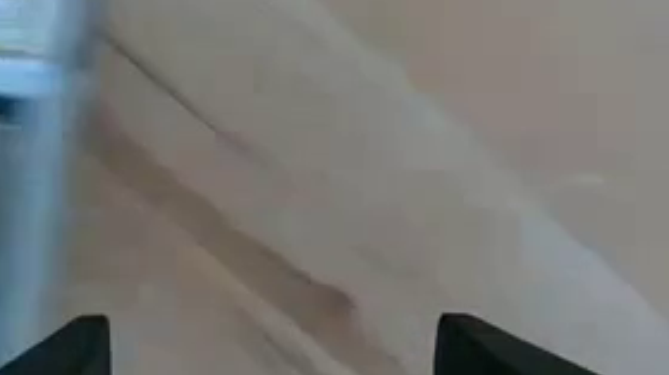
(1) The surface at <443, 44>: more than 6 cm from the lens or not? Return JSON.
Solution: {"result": true}
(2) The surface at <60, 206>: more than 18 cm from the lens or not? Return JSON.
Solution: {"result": false}
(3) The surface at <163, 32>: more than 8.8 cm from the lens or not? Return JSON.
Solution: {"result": true}
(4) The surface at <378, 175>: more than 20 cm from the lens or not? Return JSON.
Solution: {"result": false}
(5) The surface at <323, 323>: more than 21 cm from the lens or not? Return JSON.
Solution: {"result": false}
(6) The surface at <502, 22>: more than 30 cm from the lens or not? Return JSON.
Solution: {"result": false}
